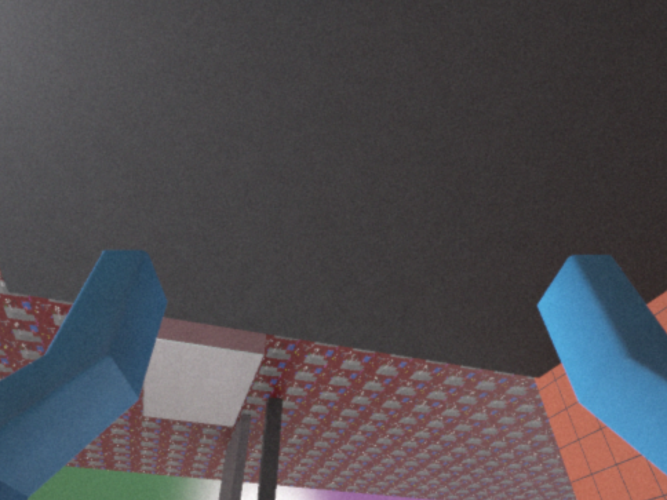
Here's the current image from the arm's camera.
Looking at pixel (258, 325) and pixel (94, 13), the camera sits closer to pixel (94, 13).
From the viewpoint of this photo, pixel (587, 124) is 0.449 m away.
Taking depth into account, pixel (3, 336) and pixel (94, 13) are 2.433 m apart.
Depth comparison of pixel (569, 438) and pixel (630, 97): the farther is pixel (569, 438).
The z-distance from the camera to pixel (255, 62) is 0.392 m.
